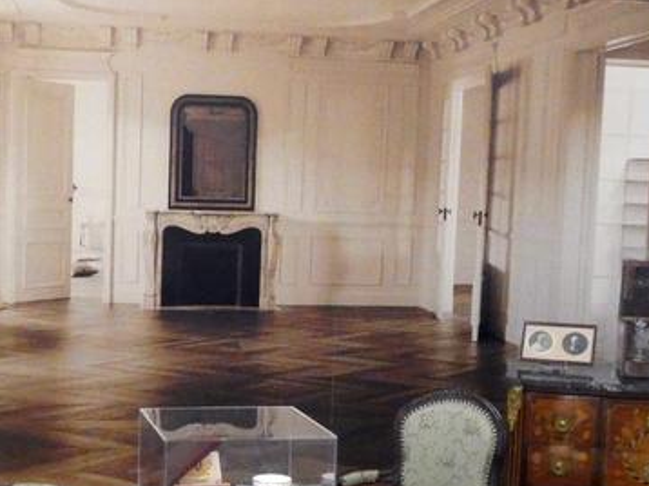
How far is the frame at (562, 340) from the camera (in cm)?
525.0
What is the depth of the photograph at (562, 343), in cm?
525.0
